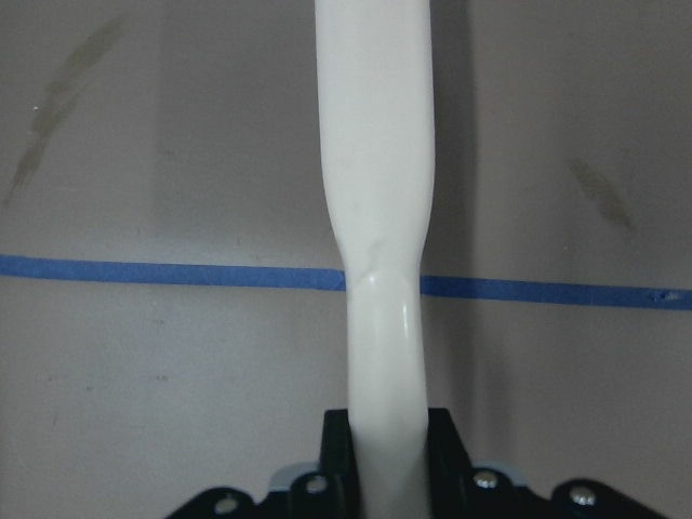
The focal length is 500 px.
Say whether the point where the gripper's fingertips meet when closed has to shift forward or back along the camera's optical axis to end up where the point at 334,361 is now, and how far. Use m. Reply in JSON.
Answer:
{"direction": "forward", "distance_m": 0.083}

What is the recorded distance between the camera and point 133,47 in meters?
0.247

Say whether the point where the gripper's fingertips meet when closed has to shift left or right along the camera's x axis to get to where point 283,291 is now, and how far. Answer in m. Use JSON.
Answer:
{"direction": "left", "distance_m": 0.043}

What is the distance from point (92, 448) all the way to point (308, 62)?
0.215 m

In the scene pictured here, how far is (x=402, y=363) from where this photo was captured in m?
0.147

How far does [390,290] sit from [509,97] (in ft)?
0.466

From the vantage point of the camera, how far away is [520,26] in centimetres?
24.5

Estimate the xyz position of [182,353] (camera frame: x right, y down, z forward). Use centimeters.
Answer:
(-8.0, 4.5, 24.3)

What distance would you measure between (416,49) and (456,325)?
0.427 feet

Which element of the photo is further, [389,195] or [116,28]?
[116,28]

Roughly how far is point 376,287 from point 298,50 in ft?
0.484

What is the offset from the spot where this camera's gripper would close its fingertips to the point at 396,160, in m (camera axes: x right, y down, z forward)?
(0.004, -0.090, 0.004)

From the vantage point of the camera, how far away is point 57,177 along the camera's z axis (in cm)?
24.6

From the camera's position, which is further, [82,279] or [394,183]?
[82,279]

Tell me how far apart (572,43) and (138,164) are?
8.65 inches

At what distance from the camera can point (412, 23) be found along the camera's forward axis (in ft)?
0.553

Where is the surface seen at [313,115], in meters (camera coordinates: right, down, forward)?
(-0.017, -0.070, 0.245)

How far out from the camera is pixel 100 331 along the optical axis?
0.802 ft

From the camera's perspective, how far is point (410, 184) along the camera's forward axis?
164mm

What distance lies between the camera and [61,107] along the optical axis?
0.247 meters

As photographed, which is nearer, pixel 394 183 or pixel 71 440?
pixel 394 183

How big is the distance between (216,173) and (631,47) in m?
0.212

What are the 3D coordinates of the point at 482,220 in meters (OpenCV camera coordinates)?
(0.065, -0.019, 0.244)

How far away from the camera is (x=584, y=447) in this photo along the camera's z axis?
0.242m

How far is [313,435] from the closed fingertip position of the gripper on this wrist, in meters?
0.091
